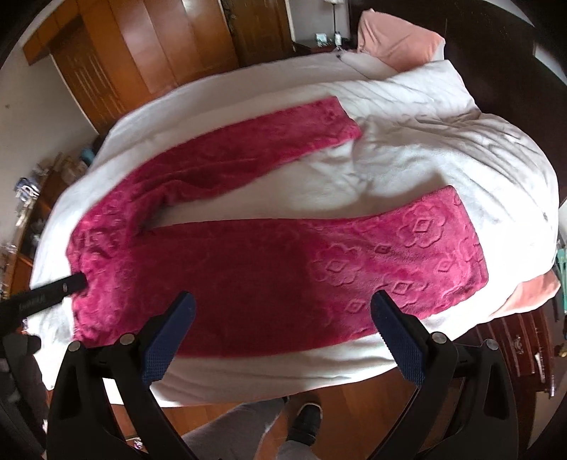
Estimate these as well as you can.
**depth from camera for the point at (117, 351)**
About 2.2 in

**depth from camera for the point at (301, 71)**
About 40.0 in

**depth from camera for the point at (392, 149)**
About 13.8 in

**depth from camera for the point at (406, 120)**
About 17.7 in

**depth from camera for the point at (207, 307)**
About 11.4 in

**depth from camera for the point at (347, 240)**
About 12.1 in

